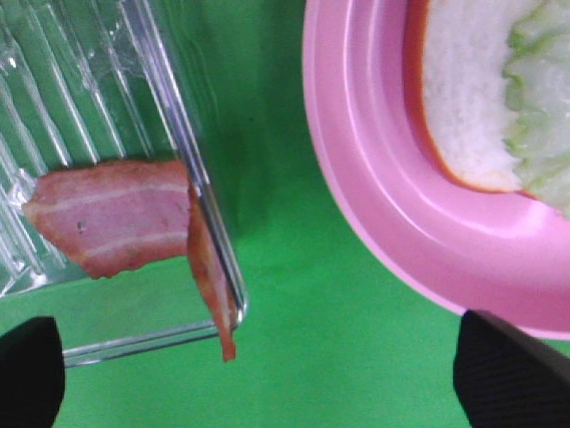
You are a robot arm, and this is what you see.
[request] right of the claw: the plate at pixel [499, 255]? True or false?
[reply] true
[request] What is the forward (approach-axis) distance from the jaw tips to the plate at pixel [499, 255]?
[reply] 7.3 cm from the fingertips.
